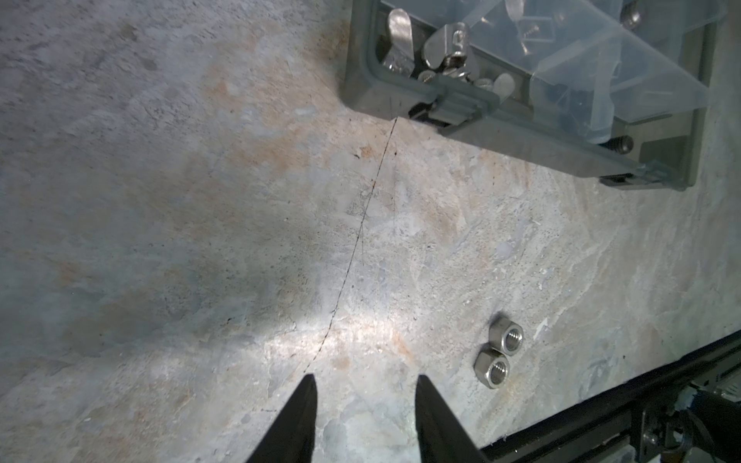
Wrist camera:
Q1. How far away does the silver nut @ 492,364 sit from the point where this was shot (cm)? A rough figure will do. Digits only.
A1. 20

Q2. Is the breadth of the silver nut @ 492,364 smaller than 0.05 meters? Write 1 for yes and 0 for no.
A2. 1

